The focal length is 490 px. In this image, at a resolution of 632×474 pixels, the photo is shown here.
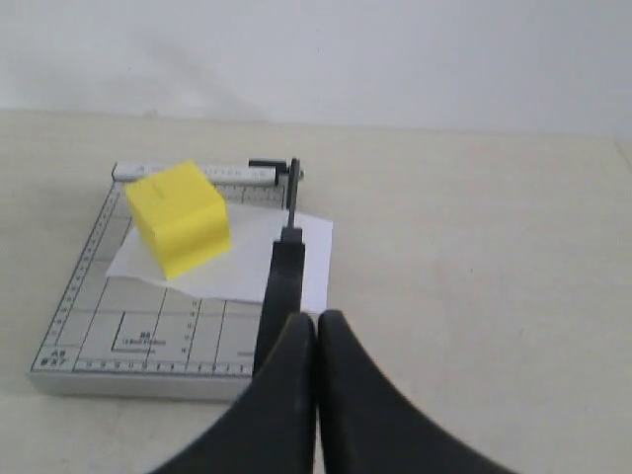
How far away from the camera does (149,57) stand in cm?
55.7

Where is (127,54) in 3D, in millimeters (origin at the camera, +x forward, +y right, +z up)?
(555, -210, 182)

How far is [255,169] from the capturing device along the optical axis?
0.495 metres

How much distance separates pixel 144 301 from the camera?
0.391 metres

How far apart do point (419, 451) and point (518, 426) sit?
0.360 metres

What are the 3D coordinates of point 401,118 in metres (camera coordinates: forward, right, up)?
(0.608, 0.109, 0.120)

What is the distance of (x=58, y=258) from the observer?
1.518ft

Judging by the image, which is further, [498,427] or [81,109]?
[81,109]

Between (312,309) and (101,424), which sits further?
(312,309)

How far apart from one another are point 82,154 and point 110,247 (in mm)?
194

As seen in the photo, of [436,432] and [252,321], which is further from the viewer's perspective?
[252,321]

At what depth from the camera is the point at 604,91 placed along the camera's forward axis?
0.567 metres

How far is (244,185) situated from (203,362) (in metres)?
0.190

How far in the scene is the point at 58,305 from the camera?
386 millimetres

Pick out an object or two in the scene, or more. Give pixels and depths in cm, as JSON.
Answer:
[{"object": "cube", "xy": [181, 215], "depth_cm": 37.8}]

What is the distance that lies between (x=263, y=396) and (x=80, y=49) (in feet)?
1.899

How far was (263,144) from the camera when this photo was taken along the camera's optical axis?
0.593m

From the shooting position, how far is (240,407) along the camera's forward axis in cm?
7.7
